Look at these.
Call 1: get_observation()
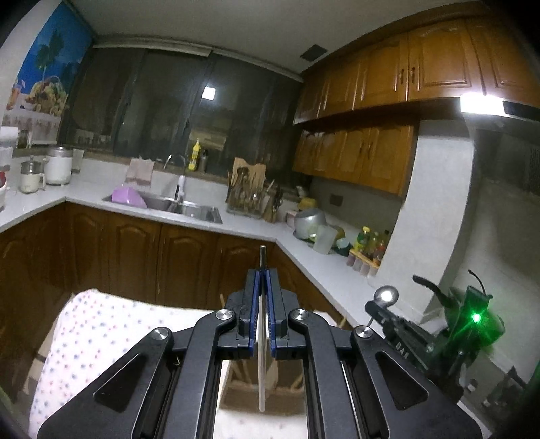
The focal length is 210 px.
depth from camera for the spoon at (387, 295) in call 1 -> 0.220 metres
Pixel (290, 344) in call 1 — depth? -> 0.067 metres
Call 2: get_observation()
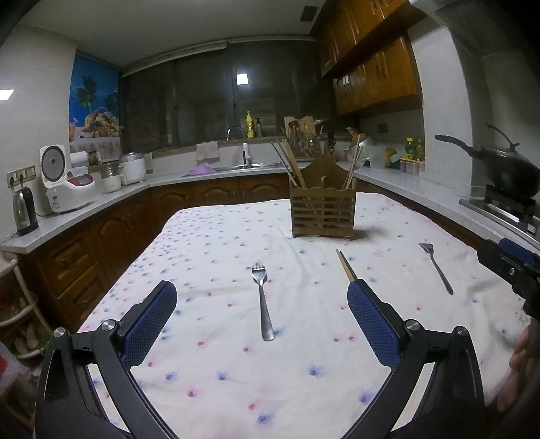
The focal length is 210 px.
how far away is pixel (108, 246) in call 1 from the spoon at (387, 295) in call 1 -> 1.373 metres
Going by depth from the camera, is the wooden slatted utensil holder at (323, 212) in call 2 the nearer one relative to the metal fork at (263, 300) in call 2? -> no
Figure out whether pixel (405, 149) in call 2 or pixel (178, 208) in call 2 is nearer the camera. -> pixel (405, 149) in call 2
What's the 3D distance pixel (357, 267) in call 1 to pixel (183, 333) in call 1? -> 1.167 metres
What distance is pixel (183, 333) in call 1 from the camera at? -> 0.070 metres
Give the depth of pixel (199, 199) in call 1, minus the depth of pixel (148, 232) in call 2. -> 0.228 metres
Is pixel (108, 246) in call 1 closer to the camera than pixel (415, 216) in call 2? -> no
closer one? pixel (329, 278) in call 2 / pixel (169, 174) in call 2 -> pixel (329, 278) in call 2
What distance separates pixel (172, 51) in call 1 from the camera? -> 1.362 metres
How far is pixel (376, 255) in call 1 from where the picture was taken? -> 1.087 metres
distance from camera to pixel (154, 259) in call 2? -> 0.410 metres
